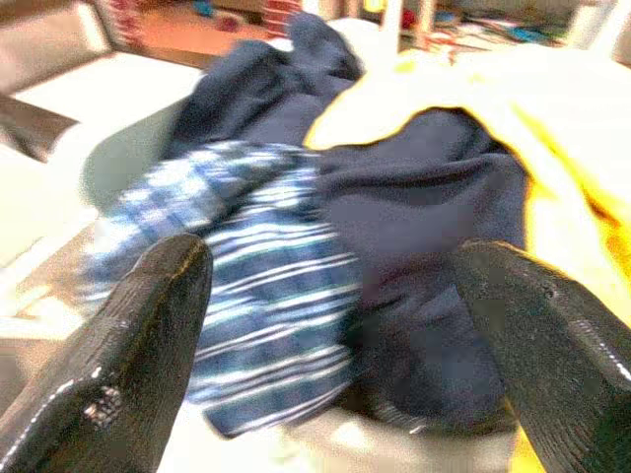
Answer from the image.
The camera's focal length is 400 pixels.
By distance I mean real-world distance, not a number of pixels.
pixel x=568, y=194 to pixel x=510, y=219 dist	1 inch.
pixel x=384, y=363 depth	7 inches.
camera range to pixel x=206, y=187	8 inches.
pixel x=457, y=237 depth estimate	7 inches.
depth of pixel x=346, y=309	7 inches.
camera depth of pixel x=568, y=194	7 inches.
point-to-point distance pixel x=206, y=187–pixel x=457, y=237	5 inches.
